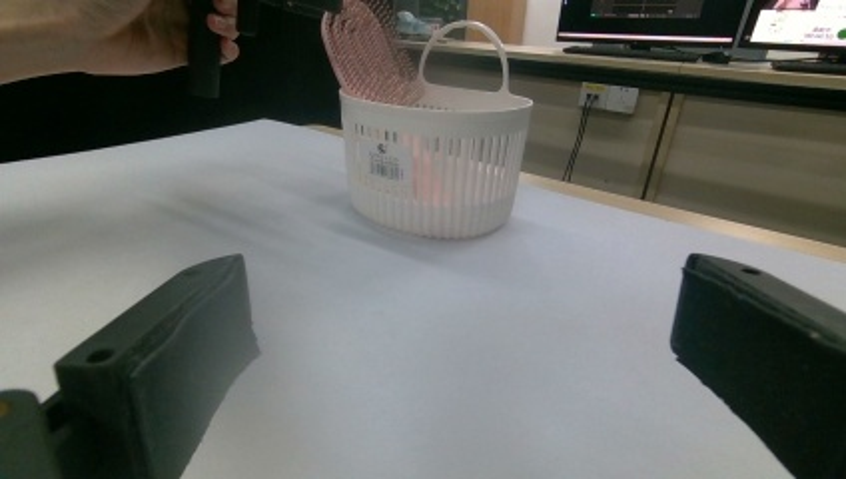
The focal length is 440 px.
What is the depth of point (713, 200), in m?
1.33
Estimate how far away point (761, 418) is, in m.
0.07
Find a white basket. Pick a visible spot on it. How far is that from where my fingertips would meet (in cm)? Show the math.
Where the fingertips would meet: pixel (456, 263), depth ≈ 11.2 cm
White basket: pixel (433, 150), depth ≈ 30.5 cm
Ahead = object depth - fingertip depth = 30.5 - 11.2 = 19.3 cm
Right of the fingertips ≈ -0.1 cm
Down from the fingertips ≈ -6.8 cm
Distance = √(ahead² + right² + down²) = √(19.3² + (-0.1)² + (-6.8)²) = 20.5 cm
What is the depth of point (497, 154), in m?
0.32
